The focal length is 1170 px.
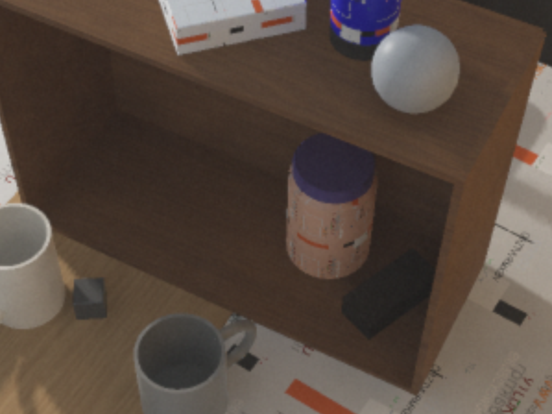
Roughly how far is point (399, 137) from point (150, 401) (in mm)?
302

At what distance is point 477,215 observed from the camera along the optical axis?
0.87 metres

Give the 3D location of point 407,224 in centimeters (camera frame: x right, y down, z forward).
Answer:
(11.9, 1.6, 106.4)

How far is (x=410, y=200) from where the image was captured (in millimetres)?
1037

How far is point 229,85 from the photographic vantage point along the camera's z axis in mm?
795

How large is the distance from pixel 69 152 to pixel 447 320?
386 millimetres

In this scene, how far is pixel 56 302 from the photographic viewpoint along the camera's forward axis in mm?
1004

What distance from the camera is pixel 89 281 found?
39.53 inches

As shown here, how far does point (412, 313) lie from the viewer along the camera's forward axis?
3.320 feet

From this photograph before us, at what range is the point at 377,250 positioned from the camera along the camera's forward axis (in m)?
1.05

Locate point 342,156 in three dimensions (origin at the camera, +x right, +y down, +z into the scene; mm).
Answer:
(54, -41, 959)

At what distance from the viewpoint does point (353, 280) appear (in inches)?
40.64
